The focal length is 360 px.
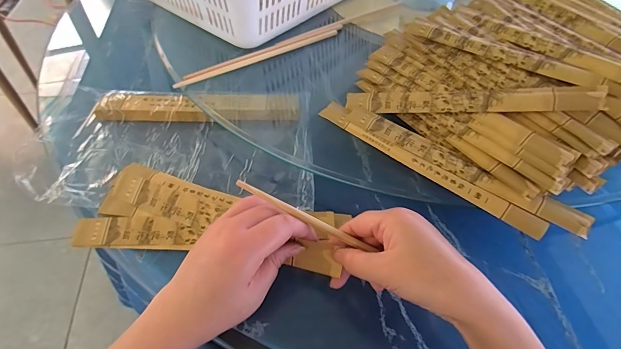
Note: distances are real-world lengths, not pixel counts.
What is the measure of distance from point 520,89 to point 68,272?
1.199 metres

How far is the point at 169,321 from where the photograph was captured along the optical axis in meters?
0.274

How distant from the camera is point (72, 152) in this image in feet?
1.374

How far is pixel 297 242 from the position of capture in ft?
1.040

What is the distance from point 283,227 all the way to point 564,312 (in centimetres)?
27.0

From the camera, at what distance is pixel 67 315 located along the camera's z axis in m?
0.980

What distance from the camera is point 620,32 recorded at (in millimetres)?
419

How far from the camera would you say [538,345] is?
23.2 cm

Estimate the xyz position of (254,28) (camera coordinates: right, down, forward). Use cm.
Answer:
(-7.6, -19.8, 48.4)

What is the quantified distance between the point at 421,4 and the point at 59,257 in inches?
46.62

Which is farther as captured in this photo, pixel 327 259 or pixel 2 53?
pixel 2 53

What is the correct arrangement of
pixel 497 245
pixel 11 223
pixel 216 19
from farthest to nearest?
1. pixel 11 223
2. pixel 216 19
3. pixel 497 245

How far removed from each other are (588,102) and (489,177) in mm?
114

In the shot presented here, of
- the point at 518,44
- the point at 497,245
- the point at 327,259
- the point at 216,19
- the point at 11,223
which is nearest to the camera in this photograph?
the point at 327,259

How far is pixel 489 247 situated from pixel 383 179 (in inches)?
5.08

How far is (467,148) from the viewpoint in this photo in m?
0.378

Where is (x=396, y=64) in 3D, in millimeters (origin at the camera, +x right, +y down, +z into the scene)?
(107, -137, 444)

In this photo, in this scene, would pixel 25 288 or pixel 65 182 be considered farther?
pixel 25 288

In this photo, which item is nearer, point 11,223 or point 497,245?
point 497,245

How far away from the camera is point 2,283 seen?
3.378 ft

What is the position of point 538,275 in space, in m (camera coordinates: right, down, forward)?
(0.223, 0.099, 0.350)

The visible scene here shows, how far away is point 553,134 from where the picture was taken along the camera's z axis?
35.3 cm

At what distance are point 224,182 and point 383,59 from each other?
251mm
